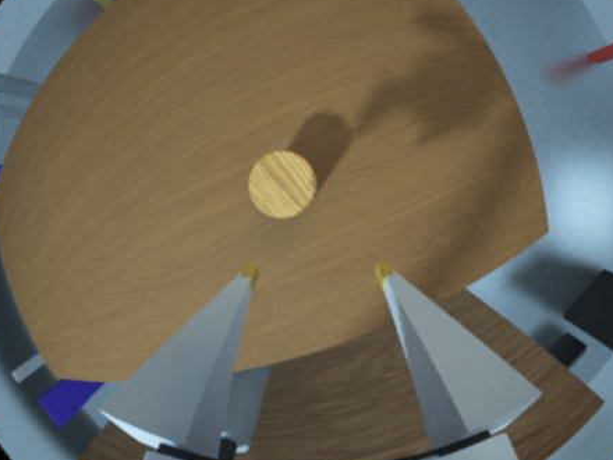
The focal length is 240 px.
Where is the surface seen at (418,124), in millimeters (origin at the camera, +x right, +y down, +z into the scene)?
(130, -123, 239)

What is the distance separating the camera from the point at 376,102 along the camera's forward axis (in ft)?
0.78

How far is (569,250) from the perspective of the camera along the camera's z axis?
1011 mm

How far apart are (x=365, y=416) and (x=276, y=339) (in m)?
0.35

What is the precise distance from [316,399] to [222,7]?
33.32 inches

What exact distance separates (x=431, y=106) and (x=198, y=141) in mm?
286

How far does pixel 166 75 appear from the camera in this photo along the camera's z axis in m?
0.24

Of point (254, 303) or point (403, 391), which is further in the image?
point (403, 391)

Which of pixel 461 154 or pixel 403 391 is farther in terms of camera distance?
pixel 403 391

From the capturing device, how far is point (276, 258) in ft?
0.91

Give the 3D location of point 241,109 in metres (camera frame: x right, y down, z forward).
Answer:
(-0.077, -0.140, 0.249)

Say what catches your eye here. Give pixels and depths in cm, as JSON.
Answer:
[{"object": "cylinder", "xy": [282, 184], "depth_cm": 18.6}]

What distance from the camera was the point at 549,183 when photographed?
3.139 ft

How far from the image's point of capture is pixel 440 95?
0.23 metres

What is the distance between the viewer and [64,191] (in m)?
0.29

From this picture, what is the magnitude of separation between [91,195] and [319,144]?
376 millimetres

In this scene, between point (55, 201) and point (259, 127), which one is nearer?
point (259, 127)

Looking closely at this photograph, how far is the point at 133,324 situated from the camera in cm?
31.5
